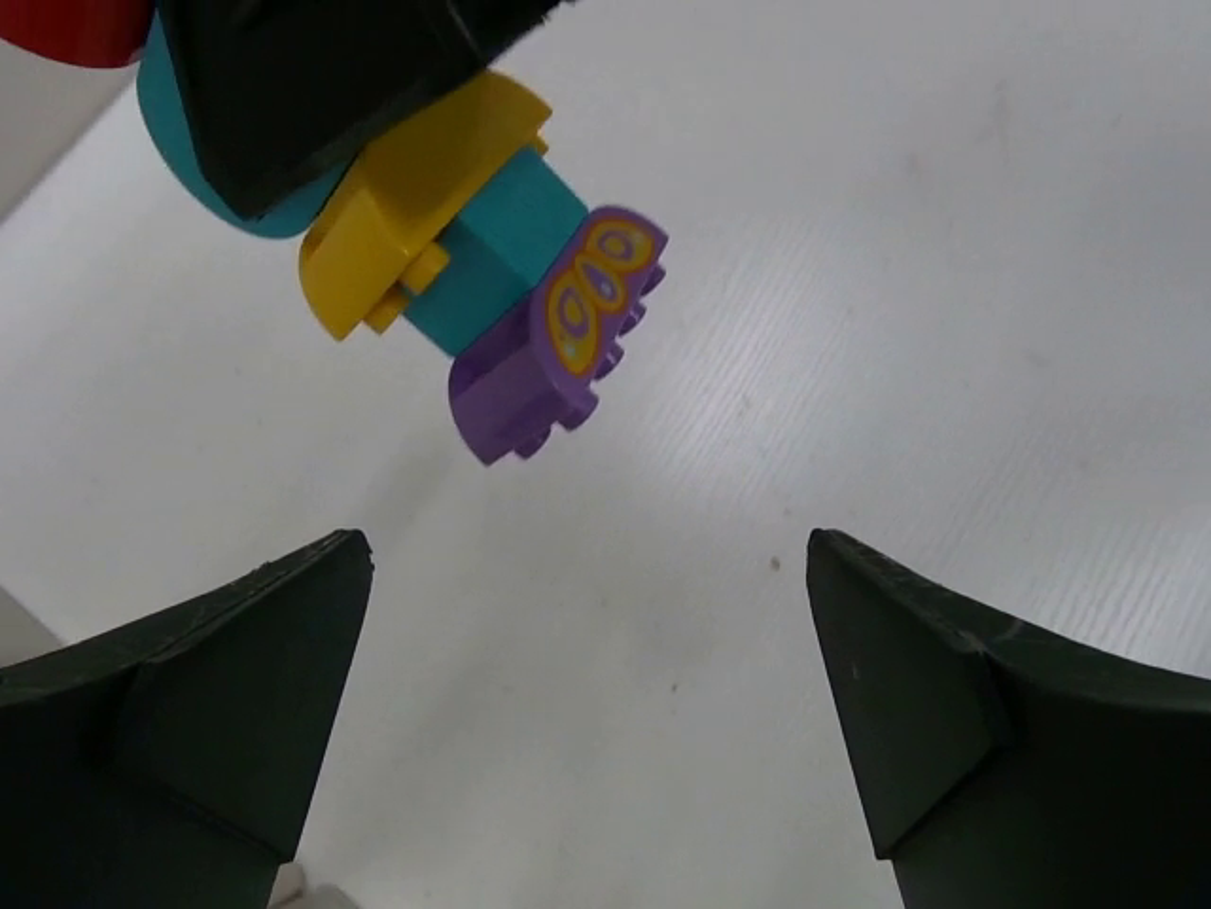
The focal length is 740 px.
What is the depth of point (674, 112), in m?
0.407
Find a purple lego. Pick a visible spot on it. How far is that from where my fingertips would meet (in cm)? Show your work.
Where the fingertips would meet: at (581, 546), depth ≈ 14.9 cm
Purple lego: at (519, 383), depth ≈ 14.3 cm
Ahead = object depth - fingertip depth = 14.3 - 14.9 = -0.6 cm
Right of the fingertips ≈ -1.2 cm
Down from the fingertips ≈ -3.2 cm
Straight-line distance = √(ahead² + right² + down²) = √((-0.6)² + (-1.2)² + (-3.2)²) = 3.5 cm
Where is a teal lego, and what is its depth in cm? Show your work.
Position in the image: (519, 222)
Edge pixels: (417, 329), (563, 183)
Apparent span = √((563 - 417)² + (329 - 183)²) = 206 px
True span ≈ 4.2 cm
Distance from the camera = focal length × true span / apparent span = 740 × 4.2 / 206 = 15.1 cm
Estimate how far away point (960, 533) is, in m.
0.327
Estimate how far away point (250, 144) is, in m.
0.127
